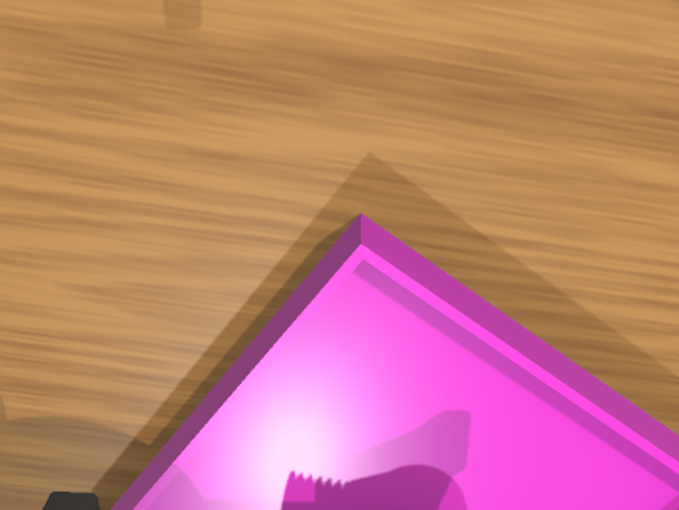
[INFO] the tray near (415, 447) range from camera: 7.3 in
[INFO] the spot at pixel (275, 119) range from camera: 6.0 in
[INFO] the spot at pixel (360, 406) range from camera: 7.1 in
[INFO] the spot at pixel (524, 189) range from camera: 6.3 in
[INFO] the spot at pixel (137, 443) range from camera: 7.5 in
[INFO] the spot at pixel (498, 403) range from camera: 7.1 in
